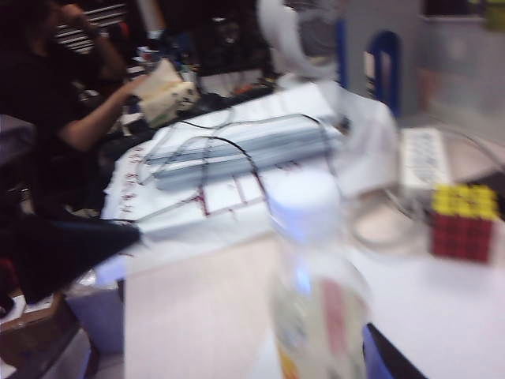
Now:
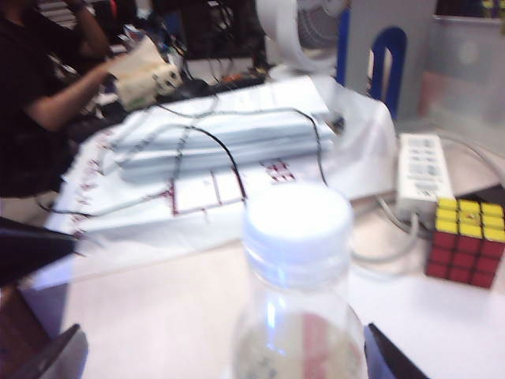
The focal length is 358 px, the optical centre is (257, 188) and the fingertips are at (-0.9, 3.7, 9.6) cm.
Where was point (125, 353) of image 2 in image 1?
[179, 332]
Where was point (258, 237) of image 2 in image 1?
[282, 210]
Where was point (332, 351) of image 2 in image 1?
[342, 297]
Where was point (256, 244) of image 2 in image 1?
[281, 215]
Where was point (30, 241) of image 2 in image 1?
[104, 233]
